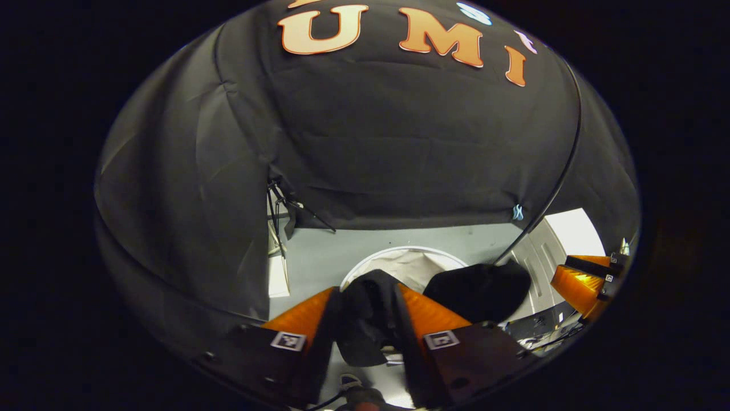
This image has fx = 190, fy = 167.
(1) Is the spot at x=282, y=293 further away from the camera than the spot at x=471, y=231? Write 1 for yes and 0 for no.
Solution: 0
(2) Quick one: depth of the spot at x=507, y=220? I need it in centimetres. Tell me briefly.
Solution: Estimated at 106.7 centimeters.
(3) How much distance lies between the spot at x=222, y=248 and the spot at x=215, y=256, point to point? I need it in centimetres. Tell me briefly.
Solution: Roughly 5.2 centimeters in a straight line.
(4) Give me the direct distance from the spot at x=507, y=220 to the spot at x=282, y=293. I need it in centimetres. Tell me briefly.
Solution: Looks like 156.7 centimeters.
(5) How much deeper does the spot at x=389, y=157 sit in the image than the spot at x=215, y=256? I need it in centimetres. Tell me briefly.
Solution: by 26.4 centimeters
